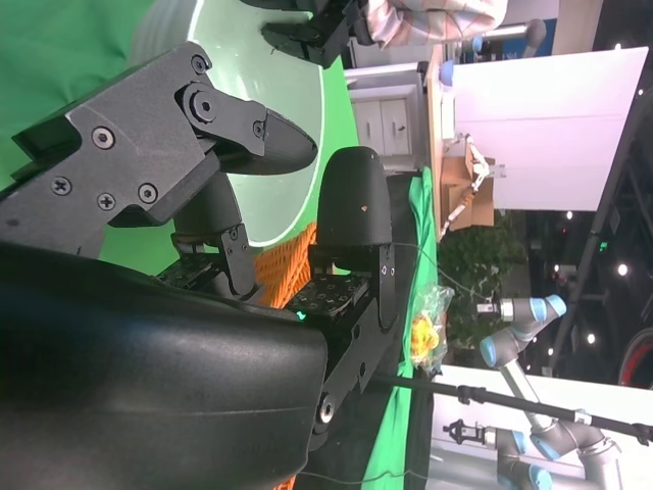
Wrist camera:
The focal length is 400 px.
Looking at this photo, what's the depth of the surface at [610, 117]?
roughly 212.5cm

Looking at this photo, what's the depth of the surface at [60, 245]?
roughly 8.2cm

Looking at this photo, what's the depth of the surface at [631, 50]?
roughly 191.6cm

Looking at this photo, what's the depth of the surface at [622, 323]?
roughly 458.7cm

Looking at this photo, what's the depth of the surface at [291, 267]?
roughly 44.4cm

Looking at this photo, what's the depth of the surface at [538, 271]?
roughly 520.2cm

